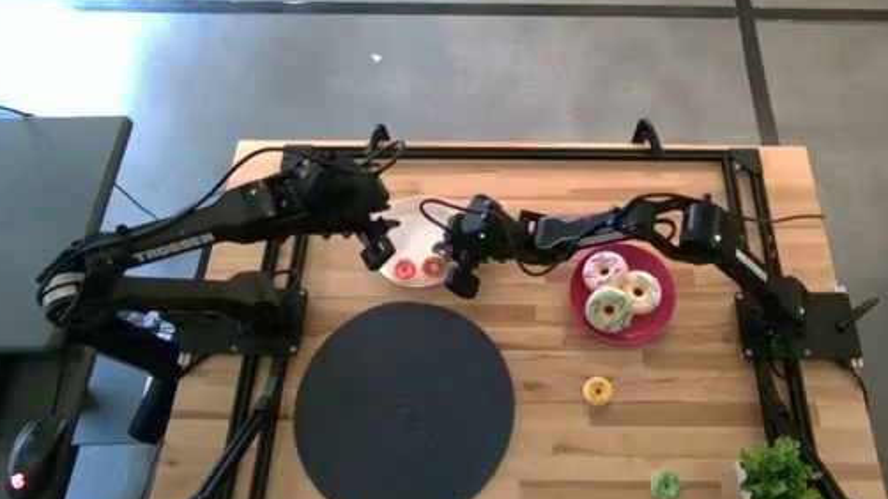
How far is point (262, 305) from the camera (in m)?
0.91
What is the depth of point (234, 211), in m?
0.72
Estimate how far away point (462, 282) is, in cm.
99.4
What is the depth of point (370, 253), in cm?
86.5
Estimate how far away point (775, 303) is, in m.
0.89
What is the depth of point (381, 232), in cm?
86.2
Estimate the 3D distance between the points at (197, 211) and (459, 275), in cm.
42.5
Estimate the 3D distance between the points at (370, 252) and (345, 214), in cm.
7.2
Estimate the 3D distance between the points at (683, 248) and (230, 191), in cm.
60.6
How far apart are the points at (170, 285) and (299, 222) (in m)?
0.23
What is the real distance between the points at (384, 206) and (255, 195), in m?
0.26
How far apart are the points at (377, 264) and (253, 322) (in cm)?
24.4
